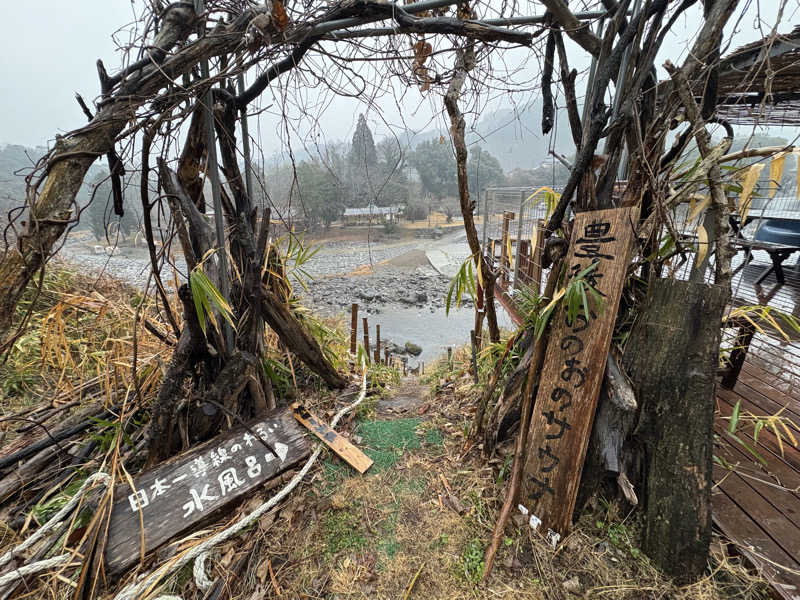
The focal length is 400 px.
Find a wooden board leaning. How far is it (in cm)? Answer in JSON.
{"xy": [574, 370], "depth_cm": 177.2}
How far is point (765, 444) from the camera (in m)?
2.049
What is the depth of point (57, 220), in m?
1.393
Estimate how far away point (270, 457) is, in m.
2.069
